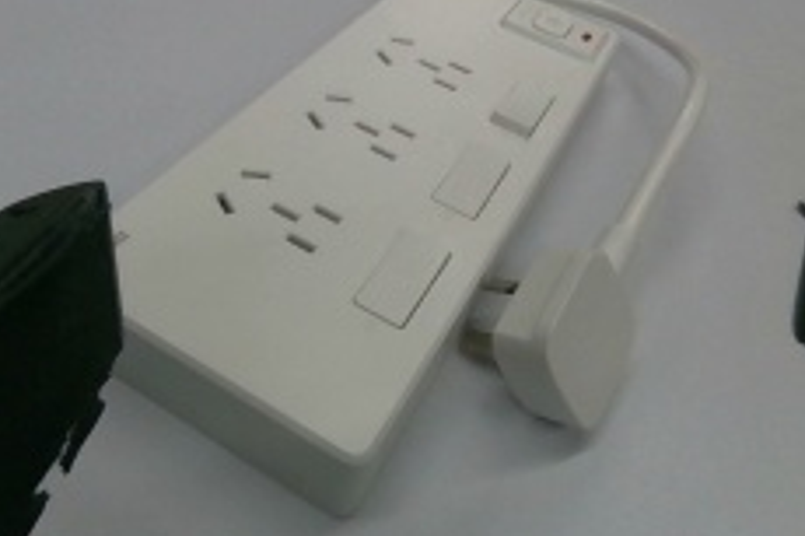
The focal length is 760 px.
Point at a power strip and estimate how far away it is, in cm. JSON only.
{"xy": [313, 239], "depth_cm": 19.4}
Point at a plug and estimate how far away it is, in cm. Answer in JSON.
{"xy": [554, 345], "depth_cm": 17.4}
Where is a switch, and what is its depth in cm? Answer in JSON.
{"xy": [477, 169], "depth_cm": 22.5}
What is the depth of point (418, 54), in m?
0.265
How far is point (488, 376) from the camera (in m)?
0.201
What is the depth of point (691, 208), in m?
0.268
